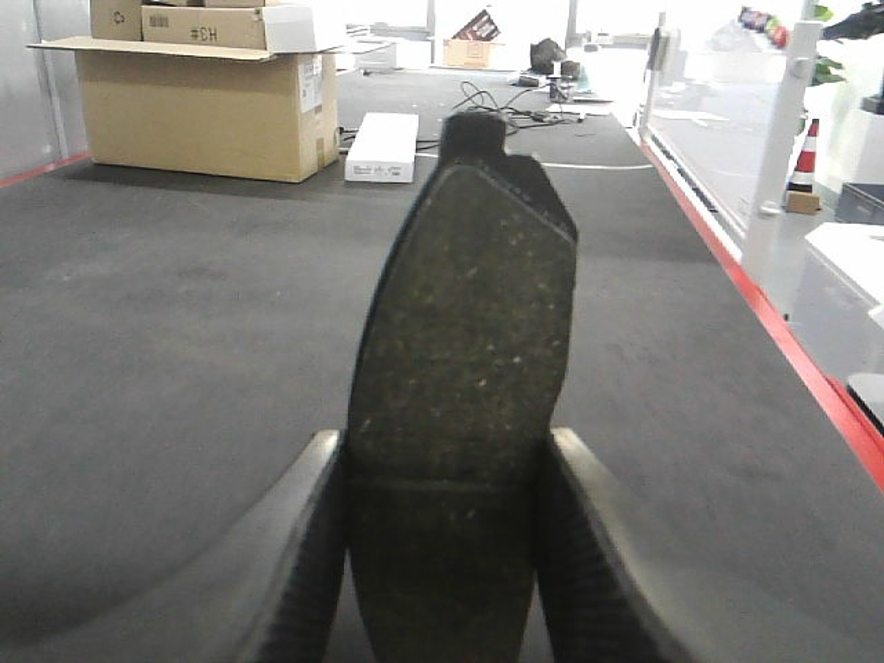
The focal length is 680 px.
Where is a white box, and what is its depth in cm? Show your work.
Location: (379, 145)
Opposite edges: (351, 146), (416, 149)
Apparent size = sqrt((416 - 351)^2 + (149 - 146)^2) = 65 px
Physical size ≈ 14.4 cm
Depth = focal length * physical size / apparent size = 680 * 14.4 / 65 = 150.6 cm
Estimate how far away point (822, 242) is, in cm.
203.8
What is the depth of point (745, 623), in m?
0.068
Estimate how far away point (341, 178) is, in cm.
142.8
